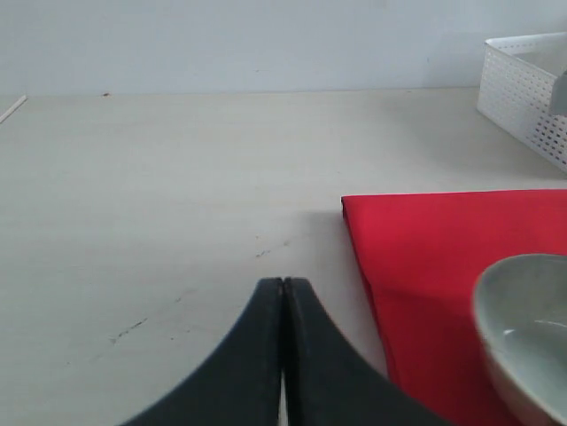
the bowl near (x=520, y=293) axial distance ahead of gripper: 14.1 cm
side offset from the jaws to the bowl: 15.1 cm to the right
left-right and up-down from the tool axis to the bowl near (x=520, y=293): 15.1 cm to the right, then 8.7 cm down
